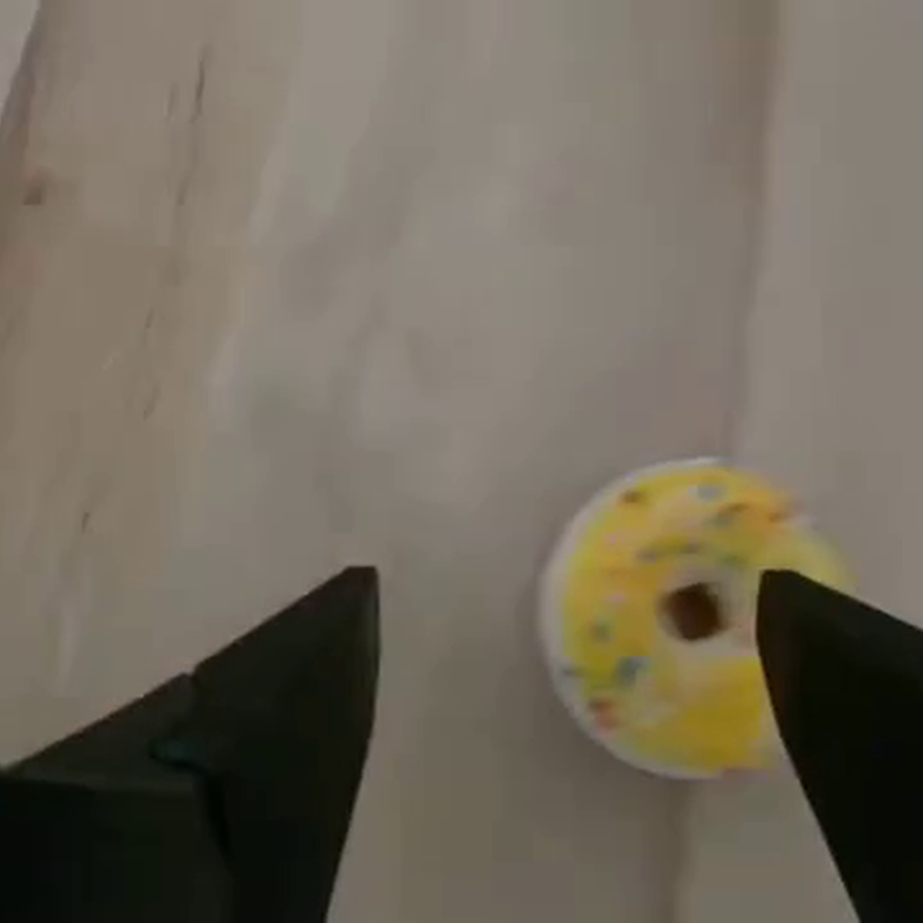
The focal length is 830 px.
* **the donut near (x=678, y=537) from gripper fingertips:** 0.03 m
